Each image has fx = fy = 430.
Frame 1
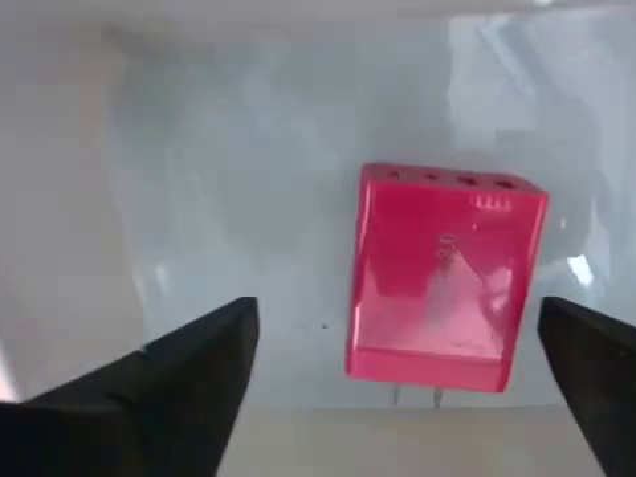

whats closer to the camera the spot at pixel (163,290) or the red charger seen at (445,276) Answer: The red charger seen at (445,276).
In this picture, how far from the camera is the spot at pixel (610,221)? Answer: 5.0 inches.
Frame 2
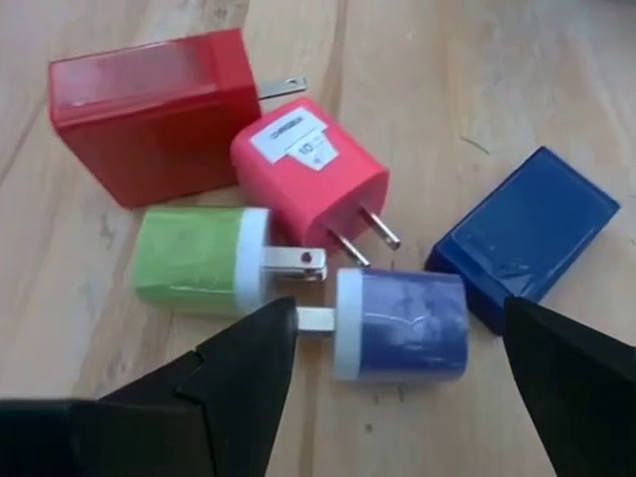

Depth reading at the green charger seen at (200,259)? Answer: 4.5 inches.
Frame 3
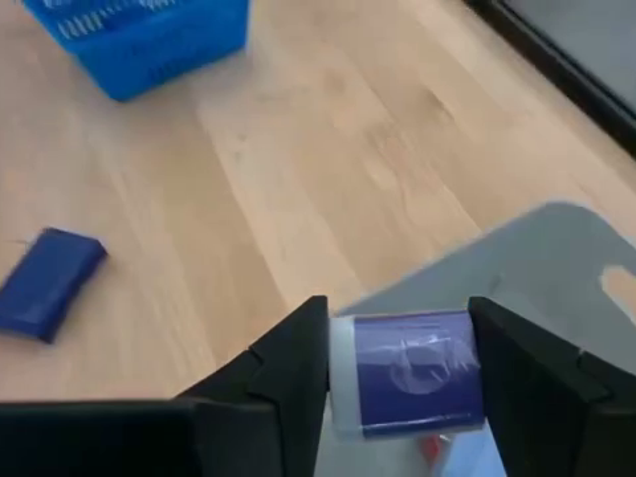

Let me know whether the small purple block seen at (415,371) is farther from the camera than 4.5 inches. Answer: No.
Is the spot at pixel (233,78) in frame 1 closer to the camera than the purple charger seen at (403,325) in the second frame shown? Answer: No.
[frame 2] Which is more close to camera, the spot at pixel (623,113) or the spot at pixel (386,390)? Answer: The spot at pixel (386,390).
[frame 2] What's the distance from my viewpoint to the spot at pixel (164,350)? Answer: 5.2 inches.
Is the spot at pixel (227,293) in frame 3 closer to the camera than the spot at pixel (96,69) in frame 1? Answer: No.
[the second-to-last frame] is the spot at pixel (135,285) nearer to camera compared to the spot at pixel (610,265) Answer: Yes.
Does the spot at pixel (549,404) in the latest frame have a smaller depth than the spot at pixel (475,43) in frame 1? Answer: Yes.
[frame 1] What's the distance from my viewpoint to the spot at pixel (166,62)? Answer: 5.2 inches.
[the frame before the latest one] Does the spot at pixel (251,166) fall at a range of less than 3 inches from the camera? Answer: No.
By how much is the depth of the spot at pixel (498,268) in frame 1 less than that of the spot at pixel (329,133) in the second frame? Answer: 1.2 inches.
